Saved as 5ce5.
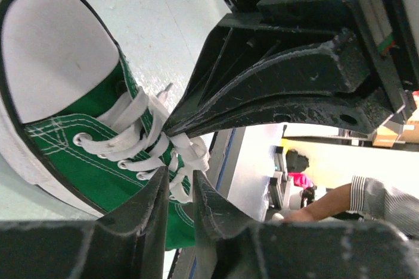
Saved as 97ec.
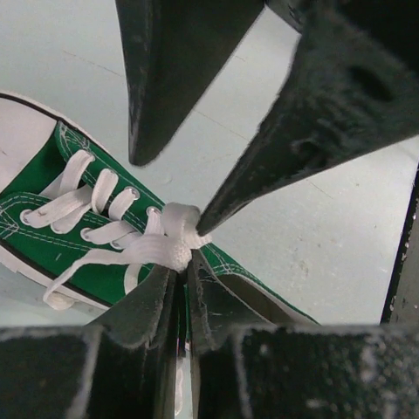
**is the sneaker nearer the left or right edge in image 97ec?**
left

